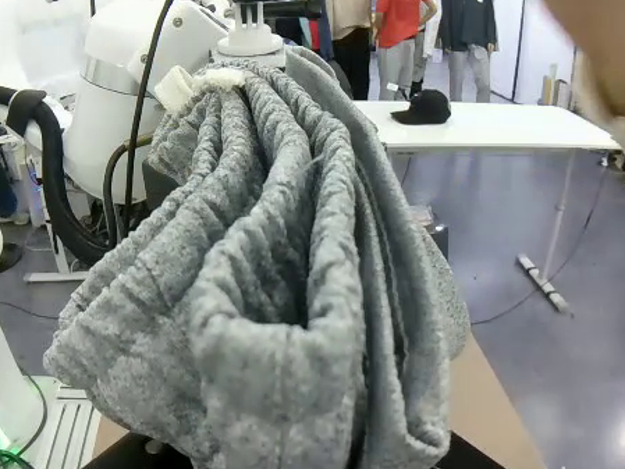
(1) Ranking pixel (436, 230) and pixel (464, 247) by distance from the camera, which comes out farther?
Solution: pixel (464, 247)
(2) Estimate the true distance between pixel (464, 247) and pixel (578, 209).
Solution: about 3.4 feet
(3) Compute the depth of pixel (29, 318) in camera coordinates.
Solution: about 7.1 feet
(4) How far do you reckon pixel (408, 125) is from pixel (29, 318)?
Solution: about 6.4 feet
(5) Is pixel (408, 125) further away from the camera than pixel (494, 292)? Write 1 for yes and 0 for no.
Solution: 0
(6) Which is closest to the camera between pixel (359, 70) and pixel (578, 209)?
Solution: pixel (578, 209)
